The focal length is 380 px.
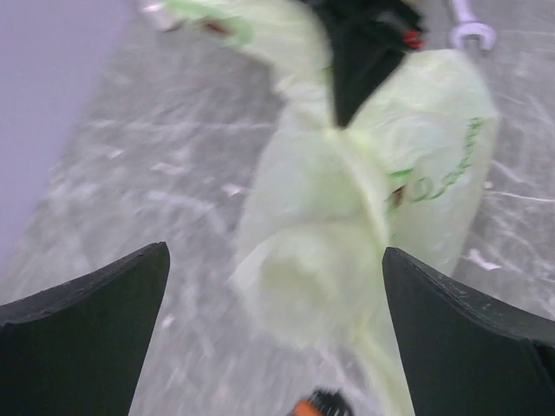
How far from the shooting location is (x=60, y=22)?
51.9cm

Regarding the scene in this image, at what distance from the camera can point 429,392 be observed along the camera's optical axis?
99mm

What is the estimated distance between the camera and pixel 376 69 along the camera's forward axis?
11.57 inches

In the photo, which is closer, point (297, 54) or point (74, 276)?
point (297, 54)

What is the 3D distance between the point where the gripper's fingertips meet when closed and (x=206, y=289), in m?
0.32

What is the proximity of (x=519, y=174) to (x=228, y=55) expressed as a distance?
405mm

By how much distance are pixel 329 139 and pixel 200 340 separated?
27.7 cm

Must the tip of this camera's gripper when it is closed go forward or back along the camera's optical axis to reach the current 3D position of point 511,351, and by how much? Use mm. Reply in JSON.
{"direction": "back", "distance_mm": 87}

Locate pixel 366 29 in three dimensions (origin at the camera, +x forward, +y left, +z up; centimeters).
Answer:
(26.7, -6.4, 12.8)

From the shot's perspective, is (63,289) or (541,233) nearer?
(63,289)

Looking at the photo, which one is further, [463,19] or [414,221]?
[463,19]

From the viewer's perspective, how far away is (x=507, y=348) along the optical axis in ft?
0.21

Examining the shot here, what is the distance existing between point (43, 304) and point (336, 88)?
0.26 m

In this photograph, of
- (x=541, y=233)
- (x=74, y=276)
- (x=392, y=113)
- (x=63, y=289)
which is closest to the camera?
(x=63, y=289)

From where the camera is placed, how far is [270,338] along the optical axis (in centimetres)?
41.6

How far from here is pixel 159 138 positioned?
53.1 centimetres

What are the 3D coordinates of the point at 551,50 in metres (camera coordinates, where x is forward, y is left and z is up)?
(0.421, -0.318, 0.183)

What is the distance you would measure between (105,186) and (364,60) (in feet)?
1.32

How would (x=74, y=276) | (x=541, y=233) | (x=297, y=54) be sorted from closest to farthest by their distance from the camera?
(x=297, y=54) → (x=541, y=233) → (x=74, y=276)

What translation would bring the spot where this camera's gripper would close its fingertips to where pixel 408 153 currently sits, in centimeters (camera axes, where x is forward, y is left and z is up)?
(15.3, -10.8, 6.3)

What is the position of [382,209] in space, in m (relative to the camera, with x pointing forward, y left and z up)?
(0.296, -0.084, -0.001)

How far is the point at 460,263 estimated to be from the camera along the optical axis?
1.264 ft

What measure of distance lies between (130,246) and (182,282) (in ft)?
0.30

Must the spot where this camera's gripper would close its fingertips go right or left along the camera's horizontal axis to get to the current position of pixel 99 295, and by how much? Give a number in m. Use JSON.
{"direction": "left", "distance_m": 0.045}

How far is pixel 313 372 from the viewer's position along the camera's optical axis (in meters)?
0.39

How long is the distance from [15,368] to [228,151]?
0.44 m

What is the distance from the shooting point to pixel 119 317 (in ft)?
0.36
